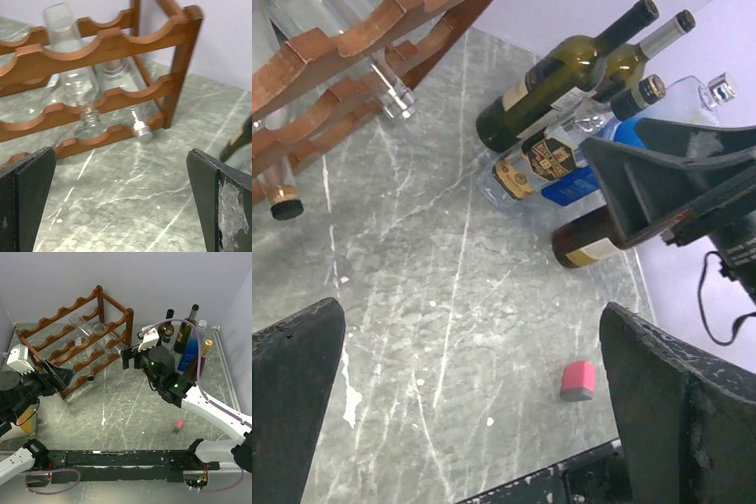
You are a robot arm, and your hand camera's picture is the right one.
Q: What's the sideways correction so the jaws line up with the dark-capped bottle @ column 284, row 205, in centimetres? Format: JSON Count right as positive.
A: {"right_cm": -18.5}
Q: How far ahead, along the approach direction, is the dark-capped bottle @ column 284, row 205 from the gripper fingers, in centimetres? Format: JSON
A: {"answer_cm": 21.7}
